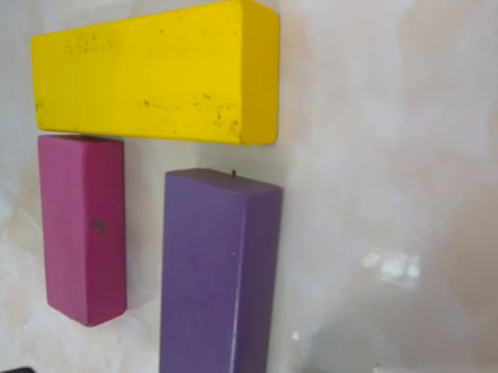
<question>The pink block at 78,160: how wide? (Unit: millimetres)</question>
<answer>30 millimetres</answer>
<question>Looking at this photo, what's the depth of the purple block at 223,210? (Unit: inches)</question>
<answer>3.7 inches</answer>
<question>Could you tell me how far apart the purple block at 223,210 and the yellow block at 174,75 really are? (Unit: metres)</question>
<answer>0.034 metres</answer>
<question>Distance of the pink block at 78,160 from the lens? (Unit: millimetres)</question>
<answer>124 millimetres</answer>
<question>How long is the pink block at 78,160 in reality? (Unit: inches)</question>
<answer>2.4 inches</answer>
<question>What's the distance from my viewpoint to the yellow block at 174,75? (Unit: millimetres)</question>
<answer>96 millimetres</answer>
